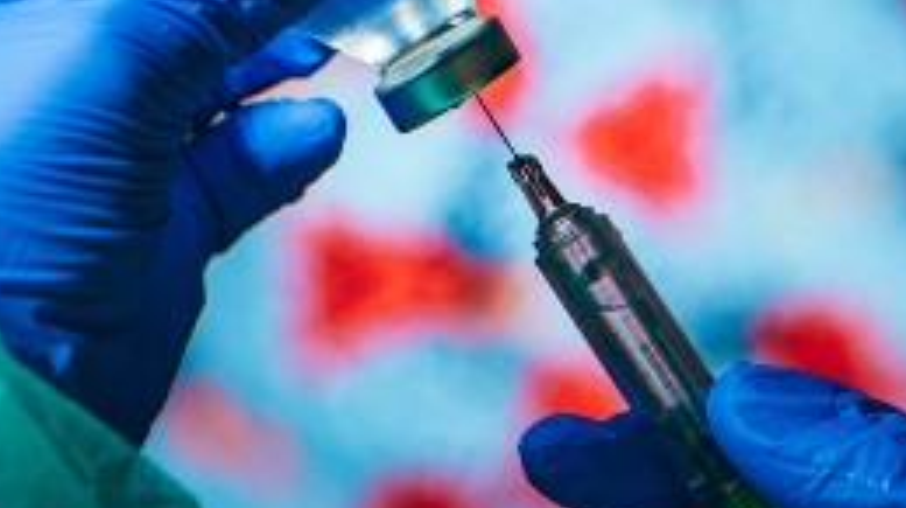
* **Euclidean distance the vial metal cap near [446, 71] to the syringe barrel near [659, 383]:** 0.06 m
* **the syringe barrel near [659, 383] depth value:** 0.21 m
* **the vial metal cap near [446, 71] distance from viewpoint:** 0.20 m
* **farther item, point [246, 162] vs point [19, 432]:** Point [246, 162]
